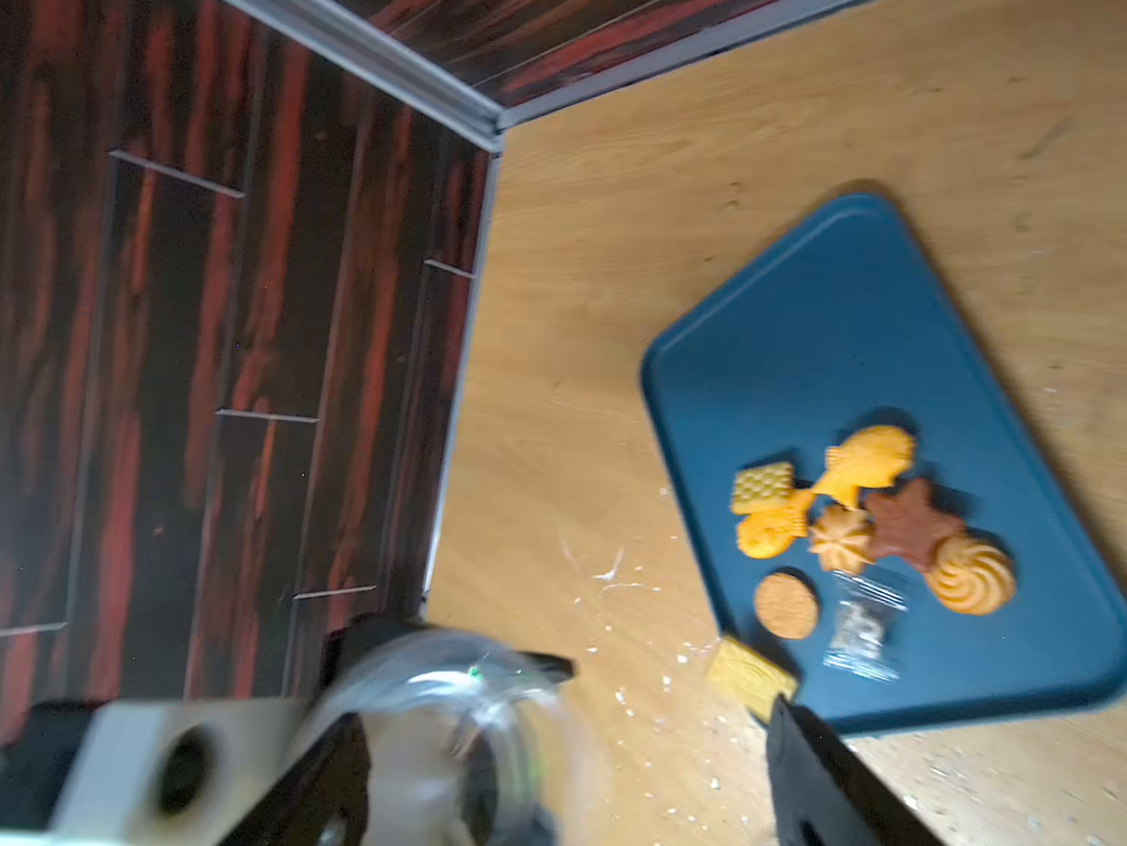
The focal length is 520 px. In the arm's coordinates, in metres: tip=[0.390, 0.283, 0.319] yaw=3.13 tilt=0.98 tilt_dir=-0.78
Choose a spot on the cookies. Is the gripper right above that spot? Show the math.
Cookies: at (841, 540)
Spot straight below the gripper: (948, 598)
Offset right in the image ≈ -0.054 m
Offset up in the image ≈ 0.028 m
Image right, in the arm's axes = (cos(yaw), sin(yaw)) = (cos(3.13), sin(3.13)) = (-1.000, 0.012)
Image up, in the arm's axes = (-sin(yaw), cos(yaw)) = (-0.012, -1.000)
Move = offset right × image right + offset up × image up = -0.054 × (-1.000, 0.012) + 0.028 × (-0.012, -1.000) = (0.054, -0.029) m
New position = tip + move = (0.390, 0.283) + (0.054, -0.029) = (0.444, 0.254) m
Distance to move = √(0.054² + (-0.029)²) = 0.061 m
Lined up (within 0.02 m)? 0.061 ≥ 0.02, so no
